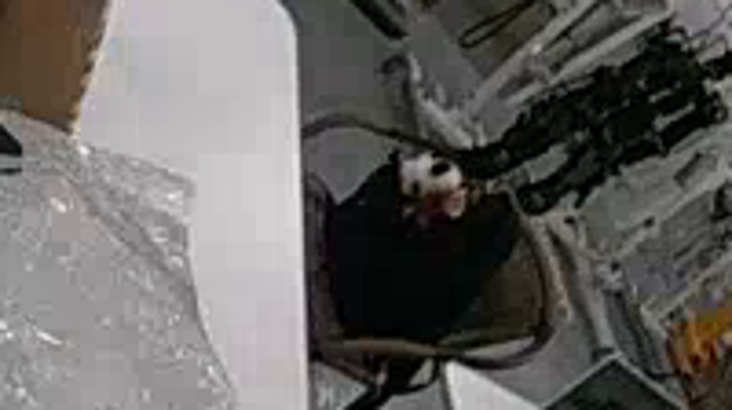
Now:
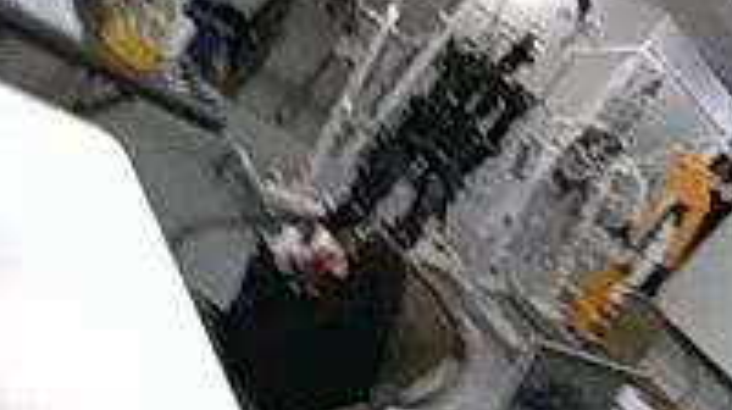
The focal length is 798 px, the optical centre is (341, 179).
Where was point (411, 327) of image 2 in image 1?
[503, 293]
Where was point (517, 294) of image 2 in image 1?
[629, 296]
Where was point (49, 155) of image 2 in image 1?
[224, 13]
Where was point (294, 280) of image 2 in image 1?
[411, 204]
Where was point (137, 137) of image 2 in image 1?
[314, 18]
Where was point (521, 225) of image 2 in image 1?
[661, 232]
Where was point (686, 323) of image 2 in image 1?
out of view
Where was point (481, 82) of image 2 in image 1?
[678, 77]
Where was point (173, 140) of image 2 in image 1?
[349, 32]
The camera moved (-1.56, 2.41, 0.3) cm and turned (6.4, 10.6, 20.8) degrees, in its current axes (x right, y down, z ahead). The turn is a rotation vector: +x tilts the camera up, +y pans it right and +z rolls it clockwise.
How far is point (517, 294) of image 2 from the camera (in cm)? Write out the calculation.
Match in image 1: (629, 296)
Lens distortion: small
Corrected for the turn = (629, 296) rotated by (-6.4, -10.6, -20.8) degrees = (514, 298)
Disparity in y = 298 - 294 = 4 px, too small to triangulate
Depth: about 555.8 cm
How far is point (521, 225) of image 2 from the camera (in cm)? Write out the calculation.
Match in image 1: (661, 232)
Lens distortion: small
Corrected for the turn = (661, 232) rotated by (-6.4, -10.6, -20.8) degrees = (518, 229)
Disparity in y = 229 - 225 = 4 px, too small to triangulate
Depth: about 531.1 cm
